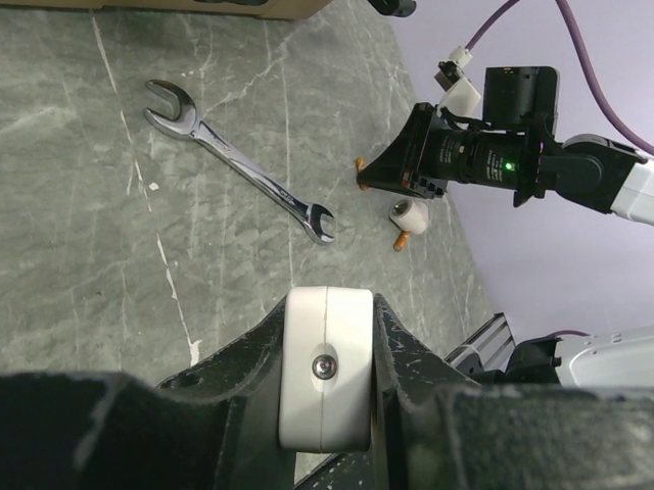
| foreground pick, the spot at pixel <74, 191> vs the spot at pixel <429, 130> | The spot at pixel <74, 191>. |
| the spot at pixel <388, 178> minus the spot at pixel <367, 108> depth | -13.0 centimeters. |
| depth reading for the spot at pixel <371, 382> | 9.8 centimeters. |
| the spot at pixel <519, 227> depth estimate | 76.4 centimeters. |
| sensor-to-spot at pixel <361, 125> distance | 62.4 centimeters. |
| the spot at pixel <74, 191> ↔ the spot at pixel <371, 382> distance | 27.2 centimeters. |
